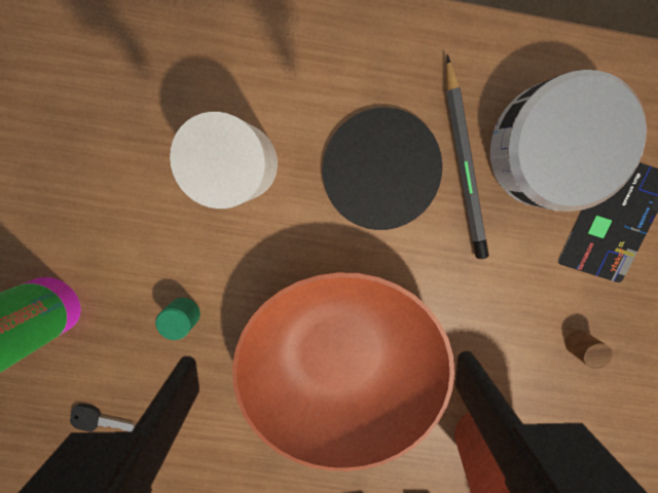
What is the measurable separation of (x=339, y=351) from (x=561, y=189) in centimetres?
19.2

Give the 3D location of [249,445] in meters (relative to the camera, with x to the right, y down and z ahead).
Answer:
(-0.068, 0.171, 0.307)

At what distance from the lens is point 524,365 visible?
0.290 m

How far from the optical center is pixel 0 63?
240 mm

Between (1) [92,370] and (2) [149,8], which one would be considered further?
(1) [92,370]

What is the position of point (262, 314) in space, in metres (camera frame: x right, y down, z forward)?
(-0.046, 0.047, 0.246)

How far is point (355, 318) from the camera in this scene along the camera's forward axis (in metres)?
0.277

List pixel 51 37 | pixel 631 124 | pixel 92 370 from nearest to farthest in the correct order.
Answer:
pixel 631 124 → pixel 51 37 → pixel 92 370

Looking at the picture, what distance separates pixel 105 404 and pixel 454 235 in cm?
31.5

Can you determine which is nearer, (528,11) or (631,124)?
(631,124)

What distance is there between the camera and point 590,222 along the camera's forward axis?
0.264 m

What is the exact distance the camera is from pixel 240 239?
267 millimetres

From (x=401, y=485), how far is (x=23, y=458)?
330mm

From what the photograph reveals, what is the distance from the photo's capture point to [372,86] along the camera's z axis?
0.244m

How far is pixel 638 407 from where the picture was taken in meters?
0.299

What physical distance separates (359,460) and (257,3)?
0.329 m

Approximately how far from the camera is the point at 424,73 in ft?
0.794
